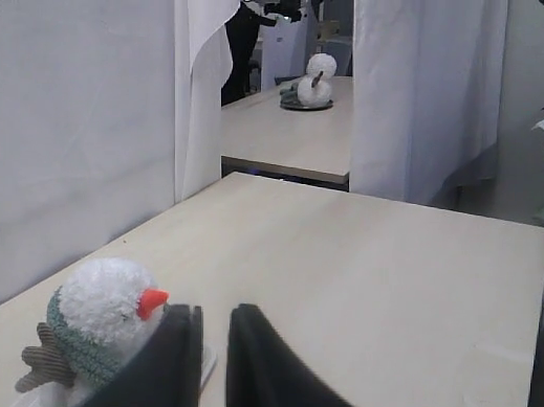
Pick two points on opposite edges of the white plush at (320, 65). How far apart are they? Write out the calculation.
Real span ≈ 10.6 cm
Opposite edges: (309, 63), (335, 68)
Apparent span = √((335 - 309)² + (68 - 63)²) = 26 px
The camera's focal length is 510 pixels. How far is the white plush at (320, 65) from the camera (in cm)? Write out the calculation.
Distance = focal length × real span / apparent span = 510 × 10.6 / 26 = 207.9 cm
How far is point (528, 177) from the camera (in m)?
2.293
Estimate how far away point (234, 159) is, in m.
1.459
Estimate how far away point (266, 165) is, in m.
1.408
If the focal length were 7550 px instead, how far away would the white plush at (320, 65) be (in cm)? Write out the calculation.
Distance = focal length × real span / apparent span = 7550 × 10.6 / 26 = 3078.1 cm
